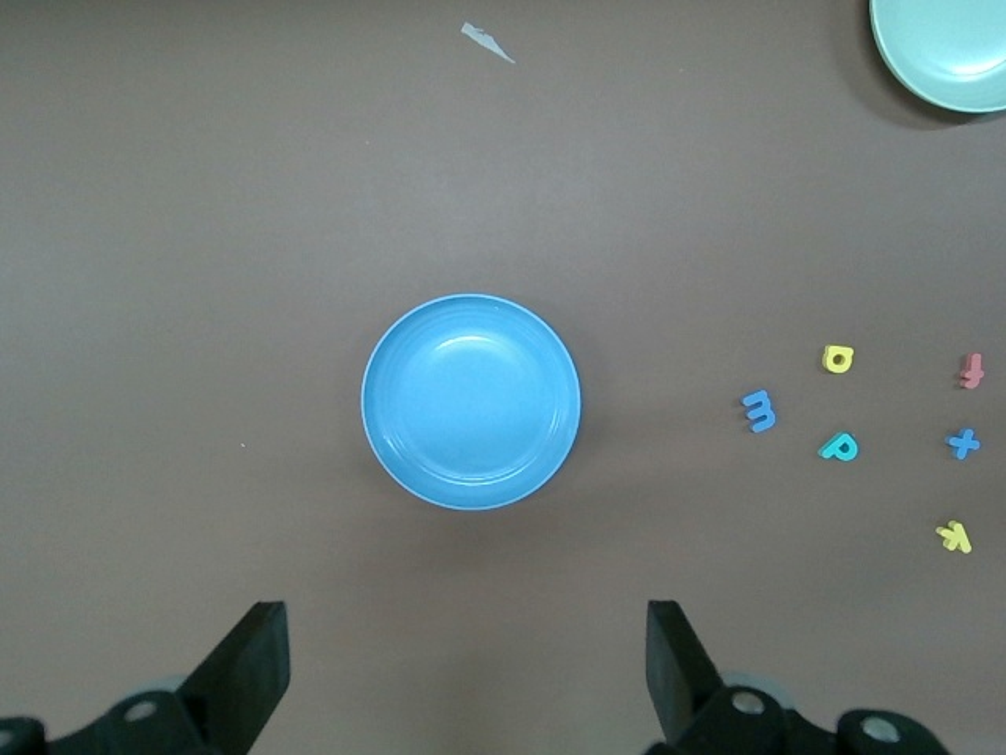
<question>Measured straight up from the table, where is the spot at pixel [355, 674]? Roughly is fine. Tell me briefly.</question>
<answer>It's 0.00 m up.</answer>
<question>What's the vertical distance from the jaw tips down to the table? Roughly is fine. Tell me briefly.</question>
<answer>I'd estimate 0.41 m.</answer>
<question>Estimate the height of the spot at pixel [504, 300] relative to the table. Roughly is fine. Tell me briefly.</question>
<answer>It's 0.03 m up.</answer>
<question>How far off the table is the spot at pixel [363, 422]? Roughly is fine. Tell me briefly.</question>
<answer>Its height is 0.03 m.</answer>
